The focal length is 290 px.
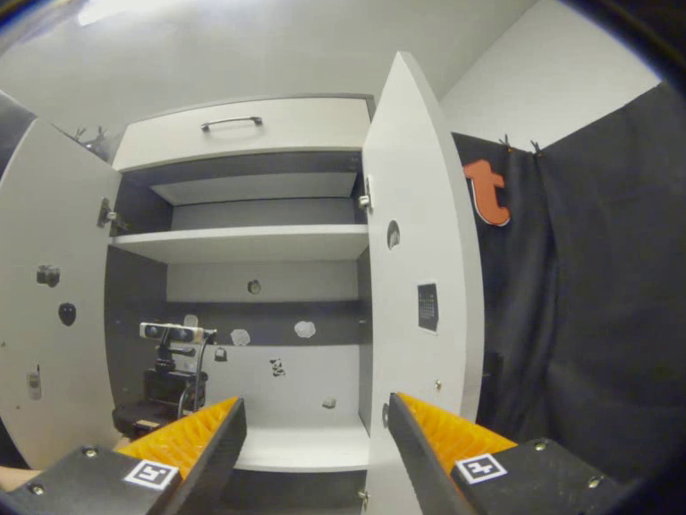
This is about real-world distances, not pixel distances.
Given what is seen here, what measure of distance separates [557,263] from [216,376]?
3.968 ft

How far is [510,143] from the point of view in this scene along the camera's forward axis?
1.20 meters

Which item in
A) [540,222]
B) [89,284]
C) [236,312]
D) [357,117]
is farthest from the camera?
[540,222]

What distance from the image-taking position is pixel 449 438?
0.09 meters

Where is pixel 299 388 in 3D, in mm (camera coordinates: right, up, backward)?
(-103, -366, -634)

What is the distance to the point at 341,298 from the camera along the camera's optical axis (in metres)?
0.70

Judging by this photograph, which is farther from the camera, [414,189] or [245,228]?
[245,228]

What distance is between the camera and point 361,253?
2.038 ft

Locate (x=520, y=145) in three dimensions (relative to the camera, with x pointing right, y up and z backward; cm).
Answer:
(90.9, 65.4, -114.1)

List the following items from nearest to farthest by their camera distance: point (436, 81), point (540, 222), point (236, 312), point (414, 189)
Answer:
point (414, 189)
point (236, 312)
point (540, 222)
point (436, 81)

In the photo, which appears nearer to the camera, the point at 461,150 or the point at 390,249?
the point at 390,249

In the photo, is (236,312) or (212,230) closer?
(212,230)

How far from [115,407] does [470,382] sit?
568mm

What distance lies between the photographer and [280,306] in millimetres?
674

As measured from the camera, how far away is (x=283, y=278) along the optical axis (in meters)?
0.69

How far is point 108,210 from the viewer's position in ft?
1.24

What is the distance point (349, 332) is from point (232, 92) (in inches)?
82.46

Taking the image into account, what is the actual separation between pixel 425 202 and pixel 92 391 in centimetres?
56.0

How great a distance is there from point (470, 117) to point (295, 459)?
2122 millimetres

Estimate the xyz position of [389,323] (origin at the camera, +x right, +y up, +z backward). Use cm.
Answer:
(5.8, -9.1, -33.7)

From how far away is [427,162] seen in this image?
8.74 inches

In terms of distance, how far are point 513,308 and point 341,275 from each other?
60.3 cm

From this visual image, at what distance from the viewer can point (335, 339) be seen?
67.4cm
